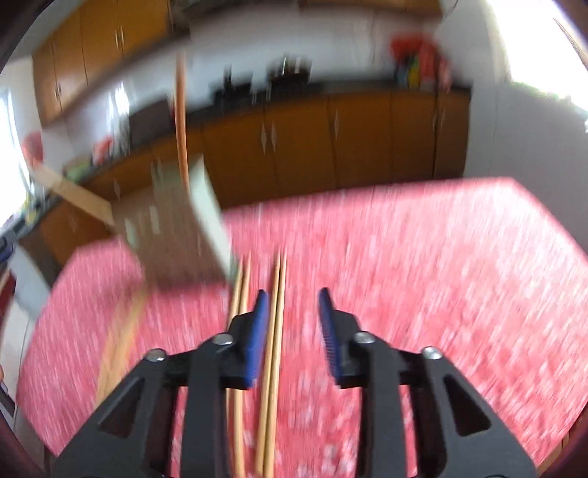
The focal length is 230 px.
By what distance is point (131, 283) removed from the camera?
1.027 ft

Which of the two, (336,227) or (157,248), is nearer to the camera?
(157,248)

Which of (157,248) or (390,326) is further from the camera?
(157,248)

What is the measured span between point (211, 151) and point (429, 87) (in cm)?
154.5

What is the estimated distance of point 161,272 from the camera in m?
0.256

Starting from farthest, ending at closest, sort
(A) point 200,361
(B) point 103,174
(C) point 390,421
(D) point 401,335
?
(B) point 103,174 → (D) point 401,335 → (A) point 200,361 → (C) point 390,421

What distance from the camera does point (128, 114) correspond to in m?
1.328

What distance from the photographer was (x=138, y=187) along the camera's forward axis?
1268 mm

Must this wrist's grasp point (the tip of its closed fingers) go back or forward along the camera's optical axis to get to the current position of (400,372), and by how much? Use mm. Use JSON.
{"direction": "back", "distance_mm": 65}

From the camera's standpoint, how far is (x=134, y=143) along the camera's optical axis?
4.416 ft

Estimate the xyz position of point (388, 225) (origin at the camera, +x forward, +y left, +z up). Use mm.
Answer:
(325, -145, 21)

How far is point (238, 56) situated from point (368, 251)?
1789mm

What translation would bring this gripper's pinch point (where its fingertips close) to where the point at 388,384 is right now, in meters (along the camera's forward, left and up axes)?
(-0.076, -0.027, -0.007)

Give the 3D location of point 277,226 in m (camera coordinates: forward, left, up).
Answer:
(0.365, 0.025, 0.020)

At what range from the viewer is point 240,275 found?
291 millimetres

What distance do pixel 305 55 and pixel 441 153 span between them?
4.160 feet

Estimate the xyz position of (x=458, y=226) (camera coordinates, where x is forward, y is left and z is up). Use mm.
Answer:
(295, -266, 20)

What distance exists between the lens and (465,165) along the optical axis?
4.592ft

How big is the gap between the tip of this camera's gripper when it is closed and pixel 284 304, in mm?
125

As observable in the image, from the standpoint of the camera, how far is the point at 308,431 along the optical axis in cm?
13.8

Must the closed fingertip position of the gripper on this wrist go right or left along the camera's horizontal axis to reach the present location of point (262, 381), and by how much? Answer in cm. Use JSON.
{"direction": "left", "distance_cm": 3.0}

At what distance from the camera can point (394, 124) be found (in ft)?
3.953

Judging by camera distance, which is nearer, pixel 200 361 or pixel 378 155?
pixel 200 361

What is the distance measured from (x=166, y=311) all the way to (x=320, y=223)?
26.2 cm

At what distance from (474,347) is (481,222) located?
0.239 m

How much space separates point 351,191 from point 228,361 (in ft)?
5.029

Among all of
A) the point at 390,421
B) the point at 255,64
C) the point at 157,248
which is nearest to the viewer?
the point at 390,421
